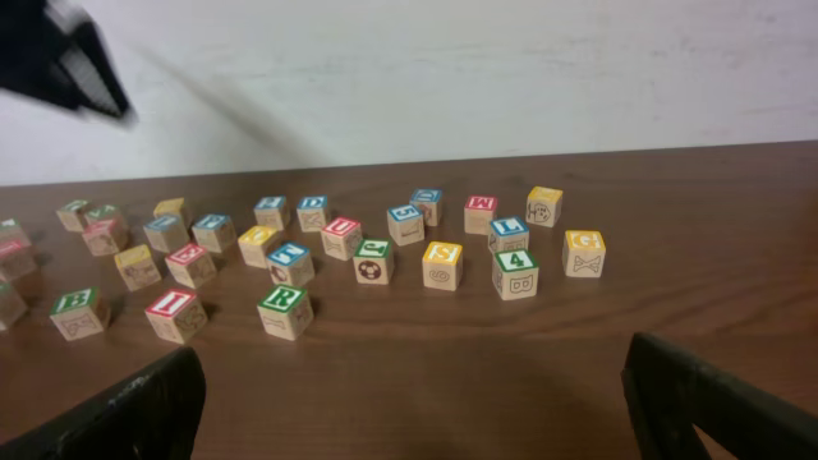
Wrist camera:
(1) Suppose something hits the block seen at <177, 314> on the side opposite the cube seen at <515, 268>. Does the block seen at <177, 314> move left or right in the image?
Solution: Right.
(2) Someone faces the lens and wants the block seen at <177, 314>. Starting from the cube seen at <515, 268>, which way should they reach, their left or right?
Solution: Right.
